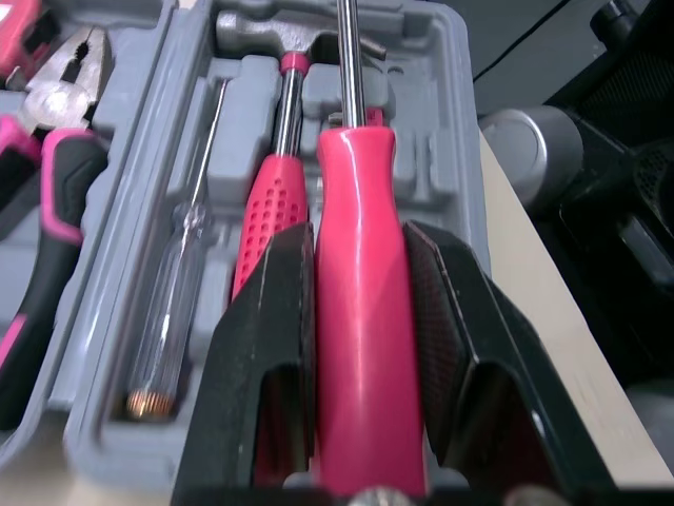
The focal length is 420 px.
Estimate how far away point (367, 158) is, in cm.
9.5
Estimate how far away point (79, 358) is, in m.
0.11
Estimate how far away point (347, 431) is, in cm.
6.9
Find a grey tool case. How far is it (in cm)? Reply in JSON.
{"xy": [155, 110], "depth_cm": 14.7}
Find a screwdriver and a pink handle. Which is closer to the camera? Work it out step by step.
Screwdriver: pixel (155, 373), depth ~ 11.5 cm
Pink handle: pixel (371, 431), depth ~ 6.9 cm
Compare the depths: 6.9 < 11.5
Closer to the camera: pink handle
